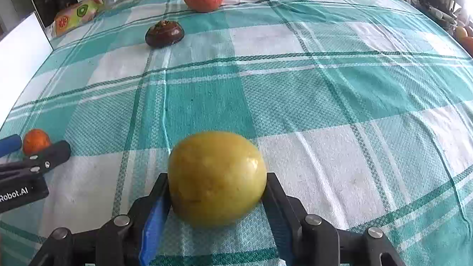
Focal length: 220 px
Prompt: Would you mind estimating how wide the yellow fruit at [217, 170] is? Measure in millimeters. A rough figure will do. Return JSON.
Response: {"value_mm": 46}

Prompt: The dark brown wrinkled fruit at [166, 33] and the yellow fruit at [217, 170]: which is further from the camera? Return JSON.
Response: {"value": "dark brown wrinkled fruit"}

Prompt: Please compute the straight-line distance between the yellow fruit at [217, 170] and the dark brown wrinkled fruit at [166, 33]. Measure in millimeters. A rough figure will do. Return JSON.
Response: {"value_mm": 201}

